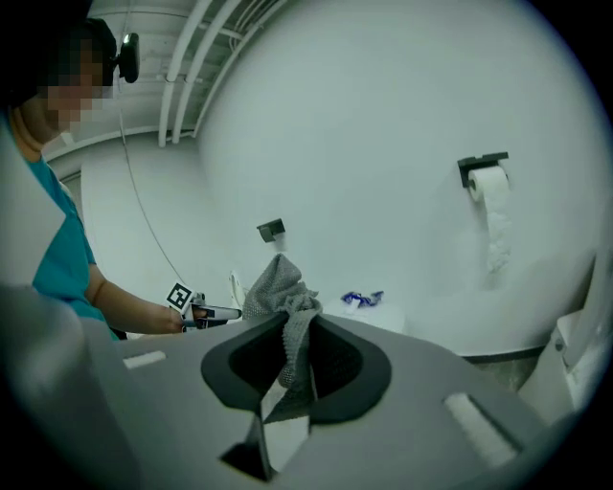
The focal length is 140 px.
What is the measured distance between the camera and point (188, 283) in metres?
1.370

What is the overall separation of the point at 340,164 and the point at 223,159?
1164 mm

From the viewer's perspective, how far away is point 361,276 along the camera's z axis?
2.420 feet

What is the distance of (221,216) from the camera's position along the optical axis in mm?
1560

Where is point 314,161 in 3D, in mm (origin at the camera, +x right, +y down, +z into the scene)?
(54, -407, 677)

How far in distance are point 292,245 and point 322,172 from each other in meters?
0.509

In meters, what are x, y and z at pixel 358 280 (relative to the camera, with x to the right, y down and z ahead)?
(0.302, 0.215, 0.758)

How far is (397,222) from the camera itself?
54.4 cm

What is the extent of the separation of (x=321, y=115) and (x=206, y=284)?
192.2cm

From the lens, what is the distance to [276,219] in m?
0.950

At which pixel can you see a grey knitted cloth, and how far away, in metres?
(279, 293), 0.110 metres

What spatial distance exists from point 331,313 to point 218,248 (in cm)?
162.3

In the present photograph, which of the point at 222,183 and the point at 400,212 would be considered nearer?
the point at 400,212

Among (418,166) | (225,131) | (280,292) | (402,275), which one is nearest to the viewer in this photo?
(280,292)

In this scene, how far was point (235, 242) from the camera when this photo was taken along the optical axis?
1560 mm

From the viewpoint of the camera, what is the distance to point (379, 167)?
0.515 meters

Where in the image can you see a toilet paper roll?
[490, 187]

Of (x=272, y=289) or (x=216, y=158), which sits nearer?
(x=272, y=289)

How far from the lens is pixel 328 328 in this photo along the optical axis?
0.080m
